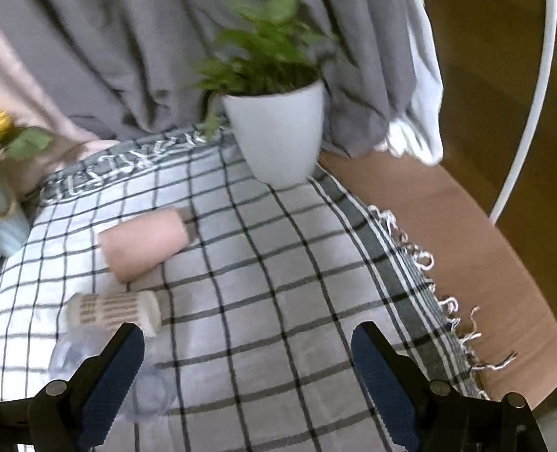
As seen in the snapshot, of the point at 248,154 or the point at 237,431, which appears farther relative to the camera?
the point at 248,154

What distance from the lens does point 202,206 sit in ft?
1.475

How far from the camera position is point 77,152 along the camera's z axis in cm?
53.0

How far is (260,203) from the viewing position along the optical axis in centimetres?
43.8

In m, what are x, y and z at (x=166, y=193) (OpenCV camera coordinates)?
(-0.189, -0.057, 0.485)

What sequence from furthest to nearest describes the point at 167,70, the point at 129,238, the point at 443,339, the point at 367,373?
the point at 167,70 > the point at 129,238 > the point at 443,339 > the point at 367,373

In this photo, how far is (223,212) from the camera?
43.4cm

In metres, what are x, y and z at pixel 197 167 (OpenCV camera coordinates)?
(-0.145, -0.109, 0.525)

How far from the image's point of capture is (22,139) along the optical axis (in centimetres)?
38.1

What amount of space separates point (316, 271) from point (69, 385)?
307 mm

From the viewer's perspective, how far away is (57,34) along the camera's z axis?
309 millimetres

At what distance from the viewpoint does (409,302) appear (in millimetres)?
307

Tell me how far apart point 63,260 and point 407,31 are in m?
0.647

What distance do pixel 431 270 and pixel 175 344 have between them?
0.315 m

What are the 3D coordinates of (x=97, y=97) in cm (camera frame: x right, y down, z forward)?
(-31.5, -23.9, 43.1)

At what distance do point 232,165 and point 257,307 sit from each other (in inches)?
11.07

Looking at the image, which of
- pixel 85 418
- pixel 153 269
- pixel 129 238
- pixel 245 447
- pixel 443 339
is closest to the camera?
pixel 85 418

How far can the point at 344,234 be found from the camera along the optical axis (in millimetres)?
383

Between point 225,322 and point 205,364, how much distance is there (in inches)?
2.09

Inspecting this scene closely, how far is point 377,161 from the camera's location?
0.492m

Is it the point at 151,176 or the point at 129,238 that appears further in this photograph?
the point at 151,176

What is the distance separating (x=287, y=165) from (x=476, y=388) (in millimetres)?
379
